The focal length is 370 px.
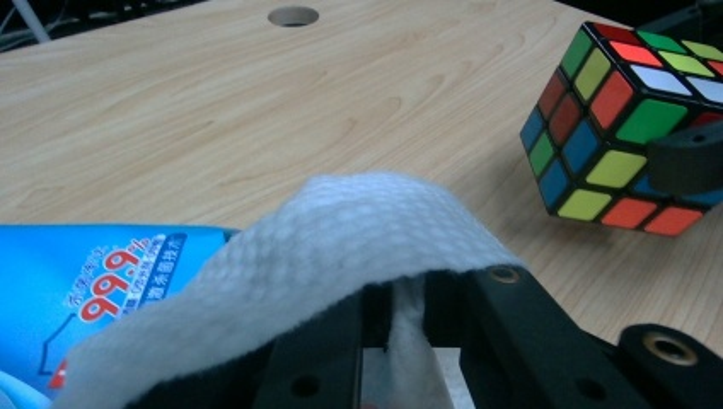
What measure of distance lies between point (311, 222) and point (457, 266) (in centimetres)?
3.1

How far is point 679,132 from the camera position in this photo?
0.114m

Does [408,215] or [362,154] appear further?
[362,154]

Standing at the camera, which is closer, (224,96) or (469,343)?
(469,343)

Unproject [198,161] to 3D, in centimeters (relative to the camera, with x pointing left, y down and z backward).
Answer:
(9.7, -2.6, -22.2)

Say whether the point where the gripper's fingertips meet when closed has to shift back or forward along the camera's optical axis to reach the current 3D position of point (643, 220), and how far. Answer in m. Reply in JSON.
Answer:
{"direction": "forward", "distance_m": 0.031}

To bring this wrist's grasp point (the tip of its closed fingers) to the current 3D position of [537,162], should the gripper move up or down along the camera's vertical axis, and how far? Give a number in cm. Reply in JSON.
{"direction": "up", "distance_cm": 2.5}

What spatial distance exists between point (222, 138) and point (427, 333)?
0.200 meters

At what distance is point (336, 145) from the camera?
234 millimetres

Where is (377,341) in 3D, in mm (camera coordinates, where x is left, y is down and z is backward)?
(-4, 29, -78)

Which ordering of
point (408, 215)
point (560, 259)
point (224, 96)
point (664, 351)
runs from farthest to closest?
point (224, 96) > point (560, 259) > point (408, 215) > point (664, 351)

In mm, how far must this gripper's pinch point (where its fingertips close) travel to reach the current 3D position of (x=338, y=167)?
114

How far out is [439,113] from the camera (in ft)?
0.851

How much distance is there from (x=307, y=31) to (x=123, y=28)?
0.554 ft

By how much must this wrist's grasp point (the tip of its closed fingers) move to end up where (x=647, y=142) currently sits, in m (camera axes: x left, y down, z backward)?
(-0.082, -0.027, -0.006)

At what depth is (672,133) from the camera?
0.378 feet

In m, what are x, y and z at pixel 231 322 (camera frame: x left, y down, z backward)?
(0.022, 0.020, -0.062)

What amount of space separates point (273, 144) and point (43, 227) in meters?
0.136

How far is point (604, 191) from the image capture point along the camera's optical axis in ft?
0.441

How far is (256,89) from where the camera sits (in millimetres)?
274

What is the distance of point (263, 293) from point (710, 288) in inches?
8.40

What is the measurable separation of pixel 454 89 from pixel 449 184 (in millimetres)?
103

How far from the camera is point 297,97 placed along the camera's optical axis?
10.54 inches

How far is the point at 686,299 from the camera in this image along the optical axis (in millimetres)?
170

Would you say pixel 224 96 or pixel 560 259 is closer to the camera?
pixel 560 259

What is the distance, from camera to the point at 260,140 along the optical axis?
23.5 cm

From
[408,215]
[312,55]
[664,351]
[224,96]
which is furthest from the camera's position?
[312,55]
